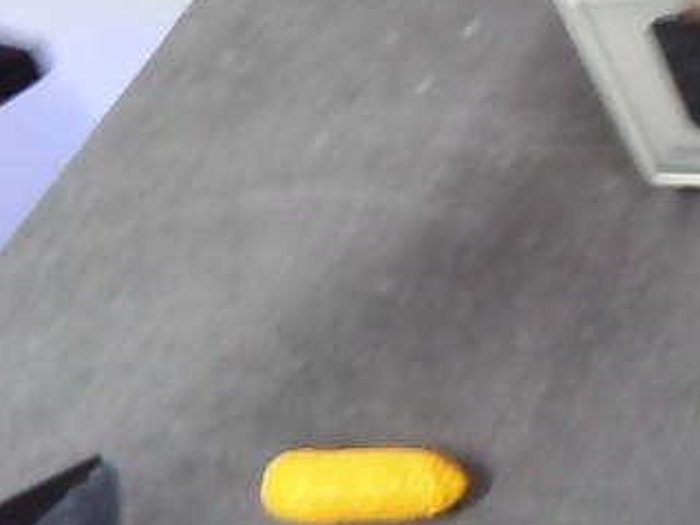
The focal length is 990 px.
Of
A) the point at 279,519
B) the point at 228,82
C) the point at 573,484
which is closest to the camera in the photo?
the point at 573,484

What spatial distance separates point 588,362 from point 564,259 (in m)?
0.086

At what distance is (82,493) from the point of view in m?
0.117

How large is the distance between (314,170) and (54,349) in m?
0.264

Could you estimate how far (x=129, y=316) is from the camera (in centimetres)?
84.1

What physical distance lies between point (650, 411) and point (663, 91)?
0.582 ft

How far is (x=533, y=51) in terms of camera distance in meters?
0.780

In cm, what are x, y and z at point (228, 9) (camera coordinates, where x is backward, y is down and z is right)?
(-109.0, -26.8, -12.6)

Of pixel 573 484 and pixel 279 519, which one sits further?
pixel 279 519

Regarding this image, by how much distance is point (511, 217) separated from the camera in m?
0.681

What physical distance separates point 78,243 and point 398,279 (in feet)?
1.237

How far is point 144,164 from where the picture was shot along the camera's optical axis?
0.981 meters

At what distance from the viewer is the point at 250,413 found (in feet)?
2.298

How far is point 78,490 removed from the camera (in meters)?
0.117

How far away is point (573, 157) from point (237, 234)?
293mm

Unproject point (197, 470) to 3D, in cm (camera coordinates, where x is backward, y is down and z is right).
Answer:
(-69.2, 14.2, -10.2)

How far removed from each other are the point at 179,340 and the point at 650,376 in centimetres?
38.5

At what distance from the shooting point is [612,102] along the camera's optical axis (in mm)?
559

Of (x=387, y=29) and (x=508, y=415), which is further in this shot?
(x=387, y=29)

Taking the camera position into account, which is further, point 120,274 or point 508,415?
point 120,274

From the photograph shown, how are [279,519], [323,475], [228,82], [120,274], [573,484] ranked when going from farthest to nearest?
[228,82] → [120,274] → [279,519] → [323,475] → [573,484]

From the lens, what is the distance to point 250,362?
28.78 inches

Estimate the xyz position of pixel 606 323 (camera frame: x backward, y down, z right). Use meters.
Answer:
(-0.584, 0.036, 0.153)
